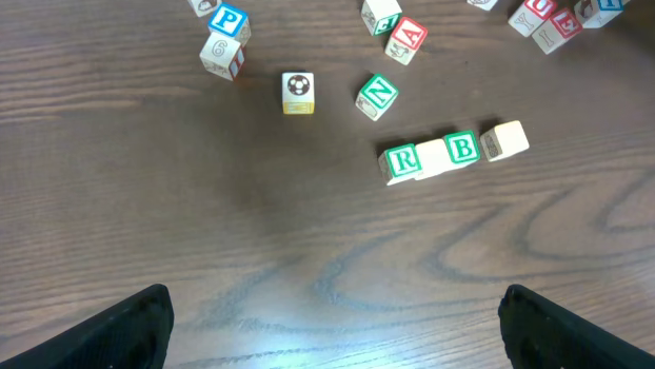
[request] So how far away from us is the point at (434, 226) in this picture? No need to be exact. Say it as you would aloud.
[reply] Thirty-four centimetres
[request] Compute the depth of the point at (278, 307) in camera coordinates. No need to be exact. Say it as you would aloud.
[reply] Thirty-one centimetres
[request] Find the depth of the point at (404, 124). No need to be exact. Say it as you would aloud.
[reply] Thirty-six centimetres
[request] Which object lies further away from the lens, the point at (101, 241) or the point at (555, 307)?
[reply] The point at (101, 241)
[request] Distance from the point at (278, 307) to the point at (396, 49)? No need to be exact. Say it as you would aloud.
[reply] Twenty-eight centimetres
